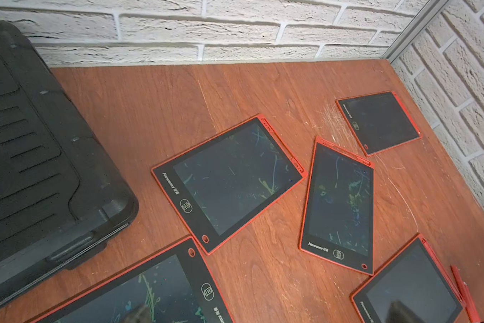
How far away is the writing tablet seen at (x=220, y=182) from the hand's fingertips?

The gap is 12 inches.

